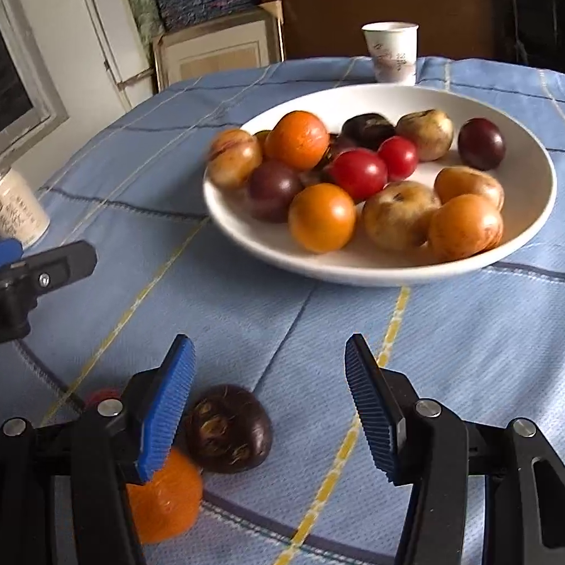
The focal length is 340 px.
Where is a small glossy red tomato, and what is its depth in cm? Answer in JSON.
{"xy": [357, 170], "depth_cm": 18.3}
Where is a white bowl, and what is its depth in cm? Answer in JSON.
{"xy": [527, 178], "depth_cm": 18.4}
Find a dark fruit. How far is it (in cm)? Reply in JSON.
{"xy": [481, 142], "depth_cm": 20.7}
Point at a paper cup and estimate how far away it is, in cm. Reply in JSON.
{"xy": [391, 42], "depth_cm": 34.4}
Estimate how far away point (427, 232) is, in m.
0.16
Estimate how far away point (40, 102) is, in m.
1.08
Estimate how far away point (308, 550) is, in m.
0.10
